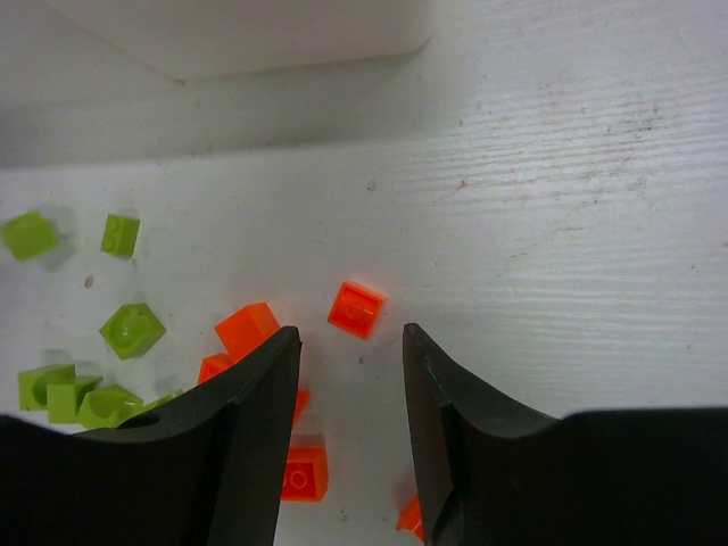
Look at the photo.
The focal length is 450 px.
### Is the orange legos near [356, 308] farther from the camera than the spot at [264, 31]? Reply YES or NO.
YES

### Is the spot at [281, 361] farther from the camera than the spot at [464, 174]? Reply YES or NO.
NO

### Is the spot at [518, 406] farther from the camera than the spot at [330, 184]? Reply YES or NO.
NO

